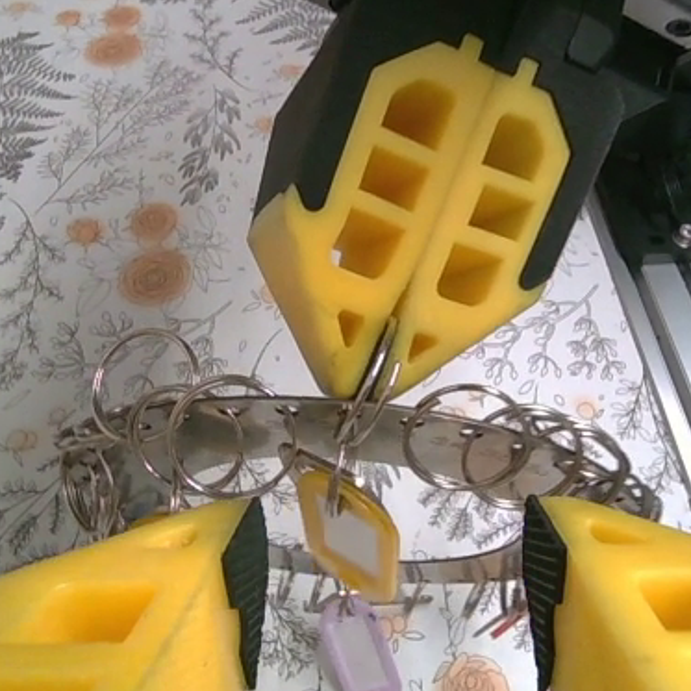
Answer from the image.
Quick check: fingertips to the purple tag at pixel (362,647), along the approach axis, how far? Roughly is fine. 122mm
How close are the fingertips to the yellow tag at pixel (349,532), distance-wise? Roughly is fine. 33mm
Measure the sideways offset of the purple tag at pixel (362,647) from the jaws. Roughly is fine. 10mm left
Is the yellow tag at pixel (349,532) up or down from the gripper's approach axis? down
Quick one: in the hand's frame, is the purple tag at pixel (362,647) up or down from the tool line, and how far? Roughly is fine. 190mm down
